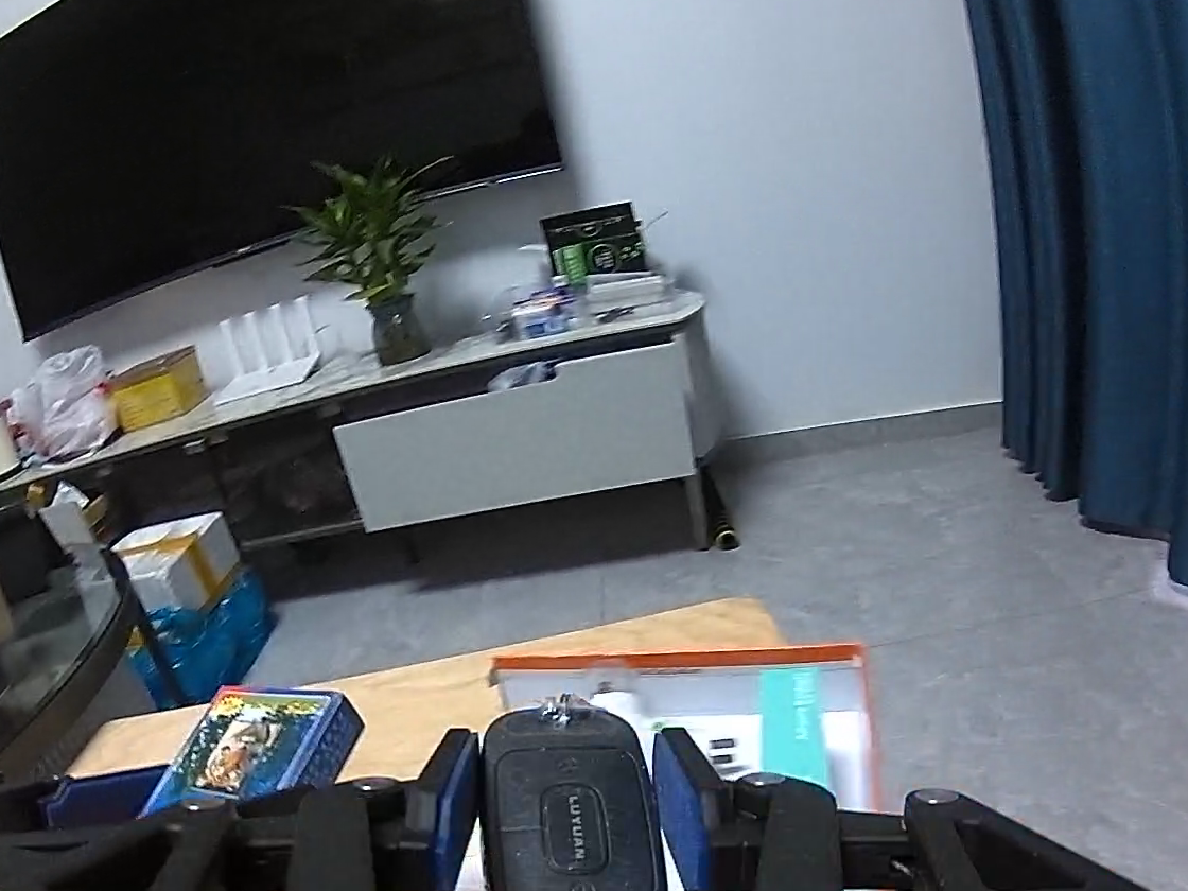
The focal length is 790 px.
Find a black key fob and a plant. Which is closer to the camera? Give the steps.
Black key fob: at (576, 879), depth ~ 10.7 cm
Plant: at (370, 228), depth ~ 128.7 cm
Depths: 10.7 < 128.7
Closer: black key fob
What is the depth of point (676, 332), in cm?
125.0
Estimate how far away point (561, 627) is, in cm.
130.0
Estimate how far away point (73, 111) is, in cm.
131.0
